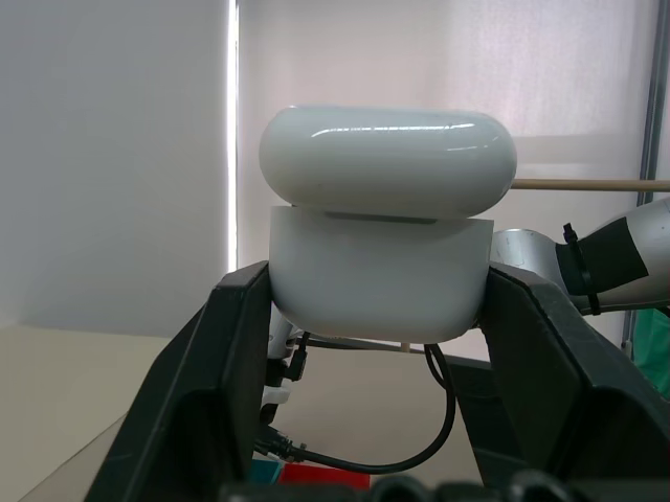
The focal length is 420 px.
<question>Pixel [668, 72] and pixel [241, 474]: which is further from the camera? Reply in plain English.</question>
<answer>Pixel [668, 72] sits farther back.</answer>
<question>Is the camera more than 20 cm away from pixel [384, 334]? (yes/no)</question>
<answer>No.</answer>
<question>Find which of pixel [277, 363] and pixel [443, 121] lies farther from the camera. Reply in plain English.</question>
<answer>My answer is pixel [277, 363].</answer>
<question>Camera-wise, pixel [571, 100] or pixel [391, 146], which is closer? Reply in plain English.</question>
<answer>pixel [391, 146]</answer>
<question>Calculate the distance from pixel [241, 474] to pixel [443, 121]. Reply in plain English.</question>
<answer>Around 7.4 cm, point to point.</answer>
